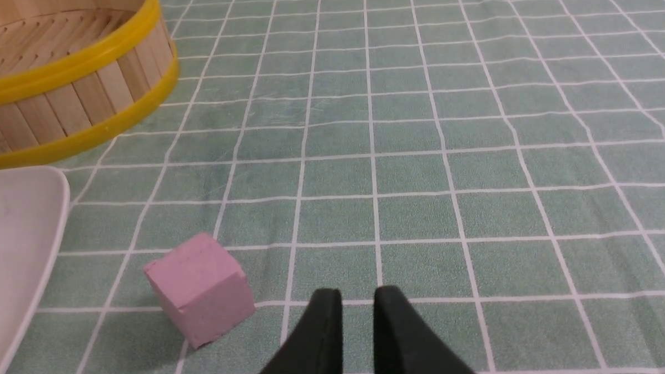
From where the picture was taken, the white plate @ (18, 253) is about 29 centimetres away.
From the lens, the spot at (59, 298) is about 27 centimetres away.
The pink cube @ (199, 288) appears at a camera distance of 22 centimetres.
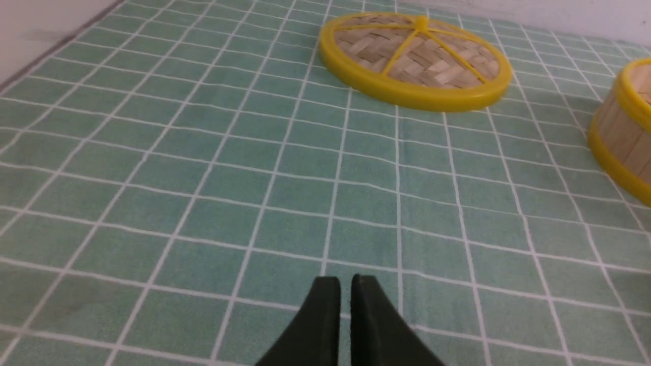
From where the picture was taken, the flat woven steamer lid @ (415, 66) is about 48 centimetres away.
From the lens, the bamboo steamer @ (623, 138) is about 40 centimetres away.
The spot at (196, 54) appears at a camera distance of 49 centimetres.
